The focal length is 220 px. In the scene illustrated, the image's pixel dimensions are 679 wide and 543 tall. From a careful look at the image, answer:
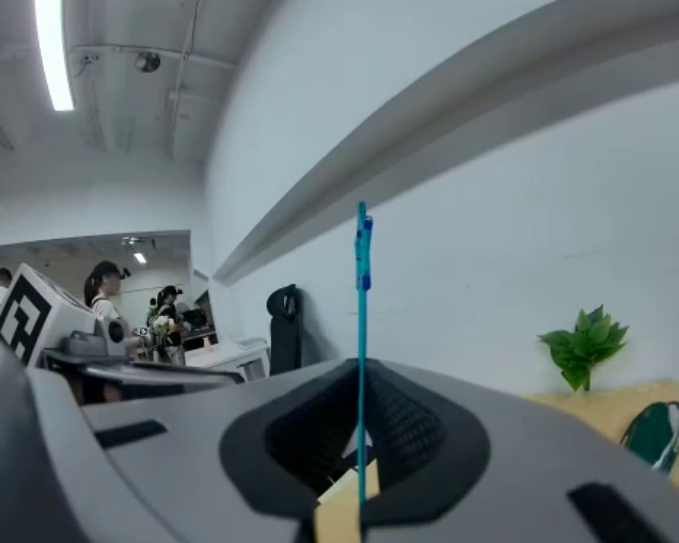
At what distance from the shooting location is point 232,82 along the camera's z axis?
5.174 feet

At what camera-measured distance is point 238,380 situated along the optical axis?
13.9 cm

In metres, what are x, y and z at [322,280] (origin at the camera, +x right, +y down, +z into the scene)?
(-0.077, 0.040, 1.009)

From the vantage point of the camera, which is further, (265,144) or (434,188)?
(265,144)

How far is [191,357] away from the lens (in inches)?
65.32

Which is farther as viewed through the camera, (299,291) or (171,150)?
(171,150)

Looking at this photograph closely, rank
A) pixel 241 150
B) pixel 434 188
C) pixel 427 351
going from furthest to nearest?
pixel 241 150, pixel 427 351, pixel 434 188

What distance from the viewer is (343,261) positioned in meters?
0.881

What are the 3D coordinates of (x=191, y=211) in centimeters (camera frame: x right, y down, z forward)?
(-209.8, -79.6, 276.6)

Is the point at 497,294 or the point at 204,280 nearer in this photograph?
the point at 497,294

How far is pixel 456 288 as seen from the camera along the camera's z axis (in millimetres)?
536

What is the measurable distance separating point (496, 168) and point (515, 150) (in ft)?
0.199

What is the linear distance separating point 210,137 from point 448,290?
3.176m

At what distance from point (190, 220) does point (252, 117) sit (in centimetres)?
227.0

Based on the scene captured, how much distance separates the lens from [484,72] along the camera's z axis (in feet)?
1.028

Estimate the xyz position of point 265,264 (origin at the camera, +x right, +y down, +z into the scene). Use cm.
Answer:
(-52.1, -4.7, 153.6)

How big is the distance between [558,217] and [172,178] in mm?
3899

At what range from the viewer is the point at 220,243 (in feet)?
6.467

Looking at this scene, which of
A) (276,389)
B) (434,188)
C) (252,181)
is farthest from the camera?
(252,181)

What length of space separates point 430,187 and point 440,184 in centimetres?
3.1

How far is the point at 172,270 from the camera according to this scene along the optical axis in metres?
5.217

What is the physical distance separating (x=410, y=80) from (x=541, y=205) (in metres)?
0.400

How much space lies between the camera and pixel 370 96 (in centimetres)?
45.1
